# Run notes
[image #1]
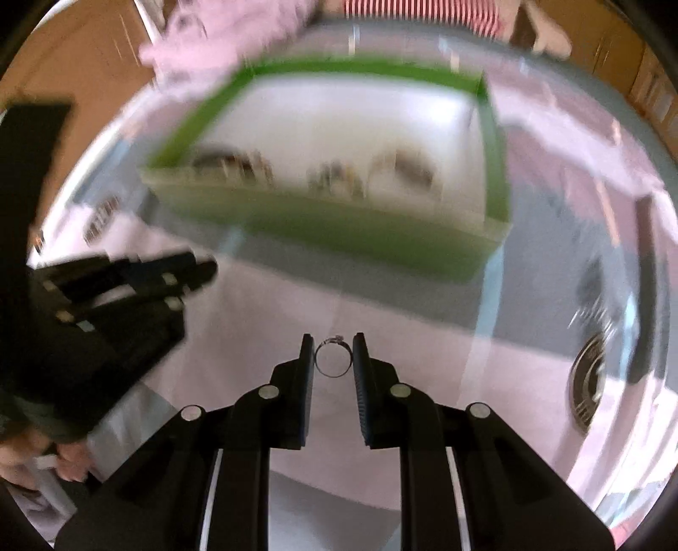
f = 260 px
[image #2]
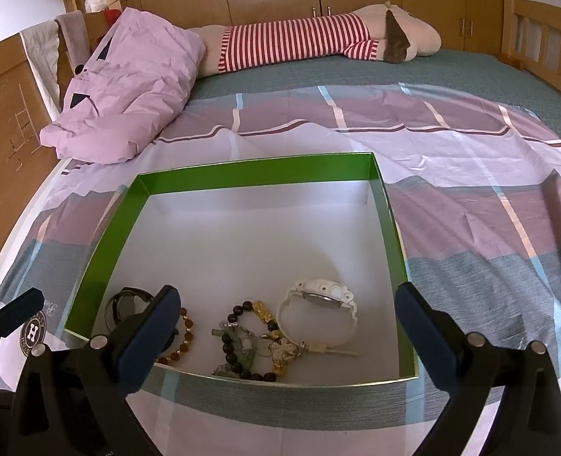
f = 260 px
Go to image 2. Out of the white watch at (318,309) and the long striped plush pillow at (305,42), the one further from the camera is the long striped plush pillow.
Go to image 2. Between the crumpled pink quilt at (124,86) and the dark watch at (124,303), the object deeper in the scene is the crumpled pink quilt.
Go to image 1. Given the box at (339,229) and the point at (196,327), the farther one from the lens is the point at (196,327).
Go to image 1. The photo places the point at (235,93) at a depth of 24 centimetres.
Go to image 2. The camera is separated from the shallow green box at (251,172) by 27 centimetres.
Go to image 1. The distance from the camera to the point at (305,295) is 19 centimetres.
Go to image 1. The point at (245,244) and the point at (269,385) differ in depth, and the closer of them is the point at (269,385).
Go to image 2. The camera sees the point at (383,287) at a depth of 22 centimetres.
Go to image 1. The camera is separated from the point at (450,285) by 18 centimetres.
